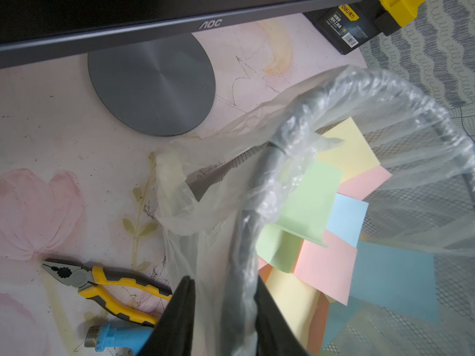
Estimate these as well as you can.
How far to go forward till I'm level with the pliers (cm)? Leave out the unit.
10.5
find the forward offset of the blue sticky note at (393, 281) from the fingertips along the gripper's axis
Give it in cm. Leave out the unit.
6.5
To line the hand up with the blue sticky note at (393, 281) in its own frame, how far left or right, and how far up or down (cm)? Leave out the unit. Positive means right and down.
[16.6, 8.4]
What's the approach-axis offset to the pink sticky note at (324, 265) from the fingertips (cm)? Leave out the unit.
6.4
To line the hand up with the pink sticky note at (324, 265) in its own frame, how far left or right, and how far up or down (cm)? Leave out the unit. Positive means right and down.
[9.4, 6.3]
